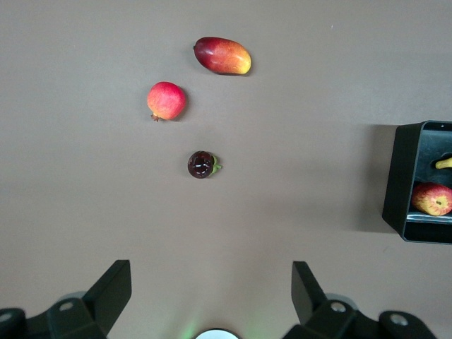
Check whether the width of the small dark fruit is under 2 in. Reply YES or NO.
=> NO
